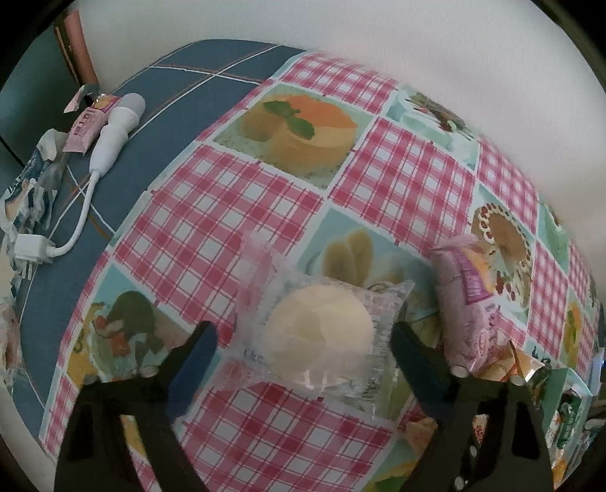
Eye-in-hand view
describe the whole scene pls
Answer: A table is covered with a pink and white checked cloth that also has food pictures printed on it, and several wrapped packets sit on top. Two dark gripper fingers reach in from the bottom of the view. Off to the left is a dark blue tiled-looking surface with a white corded device and some wrappers.
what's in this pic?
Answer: A dark gripper is over a table with a pink and white checked cover, with a round pale item in a clear wrapper between its fingers and other packets nearby.
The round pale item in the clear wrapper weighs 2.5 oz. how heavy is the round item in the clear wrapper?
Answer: It weighs 2.5 oz.
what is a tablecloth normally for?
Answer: It covers a table to protect and decorate it.
what depth is the checked tablecloth @ (212, 212) at
(Unit: m)
Answer: 0.153
